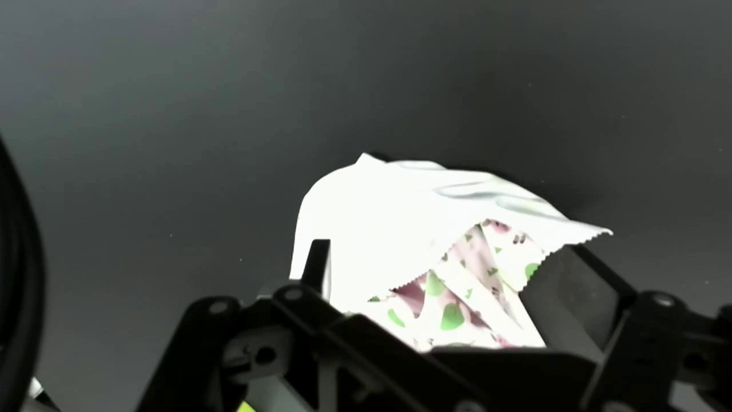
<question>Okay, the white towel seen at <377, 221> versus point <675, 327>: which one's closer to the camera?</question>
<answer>Point <675, 327></answer>
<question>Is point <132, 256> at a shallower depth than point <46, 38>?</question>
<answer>No</answer>
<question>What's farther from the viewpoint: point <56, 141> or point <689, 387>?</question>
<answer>Point <56, 141></answer>
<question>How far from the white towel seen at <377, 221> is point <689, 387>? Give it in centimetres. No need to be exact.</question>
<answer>Approx. 21 cm</answer>
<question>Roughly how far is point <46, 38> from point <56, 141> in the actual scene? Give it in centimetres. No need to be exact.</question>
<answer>Approx. 8 cm</answer>
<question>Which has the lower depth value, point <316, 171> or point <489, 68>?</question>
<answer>Point <489, 68></answer>
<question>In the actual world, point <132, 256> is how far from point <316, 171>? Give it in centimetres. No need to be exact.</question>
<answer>Approx. 20 cm</answer>
